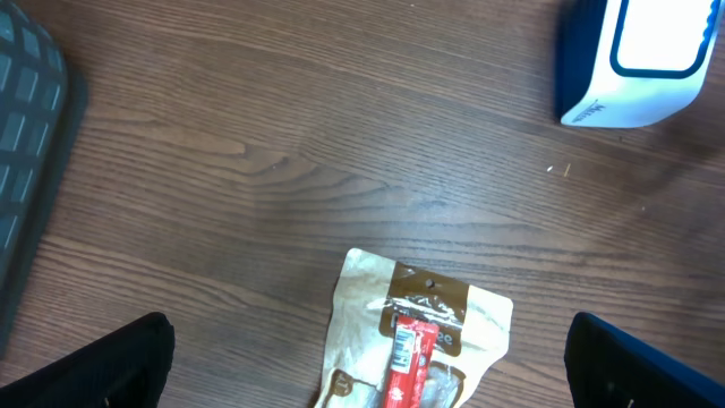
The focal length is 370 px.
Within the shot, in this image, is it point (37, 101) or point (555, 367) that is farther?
point (37, 101)

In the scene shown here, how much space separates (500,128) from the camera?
0.34 metres

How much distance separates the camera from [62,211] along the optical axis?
1.063 ft

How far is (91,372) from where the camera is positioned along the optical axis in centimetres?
6.6

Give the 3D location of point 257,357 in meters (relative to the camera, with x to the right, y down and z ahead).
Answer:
(-0.094, 0.134, 0.323)

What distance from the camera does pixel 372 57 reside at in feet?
1.12

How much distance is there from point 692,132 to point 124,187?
53.0 centimetres

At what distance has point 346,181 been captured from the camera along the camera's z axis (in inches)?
13.13

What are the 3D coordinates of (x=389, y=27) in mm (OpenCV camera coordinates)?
(23, -166, 342)

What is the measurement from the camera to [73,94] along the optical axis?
32.7cm

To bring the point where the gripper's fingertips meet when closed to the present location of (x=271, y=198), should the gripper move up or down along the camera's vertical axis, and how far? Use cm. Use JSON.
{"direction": "up", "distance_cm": 4.0}

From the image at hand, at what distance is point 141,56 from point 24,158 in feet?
0.42

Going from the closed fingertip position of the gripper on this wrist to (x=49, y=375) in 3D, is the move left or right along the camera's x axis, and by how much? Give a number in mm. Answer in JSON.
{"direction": "left", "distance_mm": 52}

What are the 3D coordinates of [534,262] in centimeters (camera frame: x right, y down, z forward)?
(15.5, 5.2, 33.4)

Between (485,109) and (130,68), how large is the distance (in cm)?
32.8

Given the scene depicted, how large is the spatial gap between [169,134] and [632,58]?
1.272ft

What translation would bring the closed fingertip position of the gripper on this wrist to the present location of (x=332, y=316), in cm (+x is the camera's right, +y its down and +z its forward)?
(-2.8, 6.5, 23.1)

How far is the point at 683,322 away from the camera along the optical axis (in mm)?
335

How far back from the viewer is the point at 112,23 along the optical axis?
33.5 centimetres

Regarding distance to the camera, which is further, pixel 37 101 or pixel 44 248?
pixel 44 248

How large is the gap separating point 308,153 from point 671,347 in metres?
0.38

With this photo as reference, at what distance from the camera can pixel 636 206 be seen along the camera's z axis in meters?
0.34

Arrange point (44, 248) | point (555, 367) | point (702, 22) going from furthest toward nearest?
1. point (44, 248)
2. point (702, 22)
3. point (555, 367)

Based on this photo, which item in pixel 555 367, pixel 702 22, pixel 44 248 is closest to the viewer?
pixel 555 367

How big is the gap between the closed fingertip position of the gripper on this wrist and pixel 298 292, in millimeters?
242

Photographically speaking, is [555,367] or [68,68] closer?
[555,367]

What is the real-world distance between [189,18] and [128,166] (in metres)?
0.15
